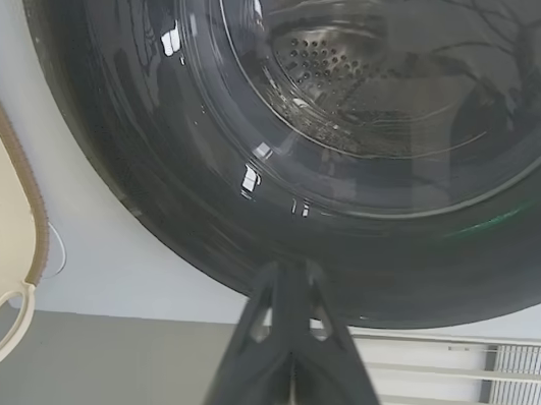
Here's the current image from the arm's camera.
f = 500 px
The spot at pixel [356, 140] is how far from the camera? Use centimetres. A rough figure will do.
I'd estimate 40 cm.

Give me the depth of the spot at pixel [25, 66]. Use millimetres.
406 mm, roughly.

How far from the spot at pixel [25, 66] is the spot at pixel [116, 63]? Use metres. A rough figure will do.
That's roughly 0.10 m.

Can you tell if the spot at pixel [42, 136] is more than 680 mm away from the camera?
No.

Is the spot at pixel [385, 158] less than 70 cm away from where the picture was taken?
Yes.

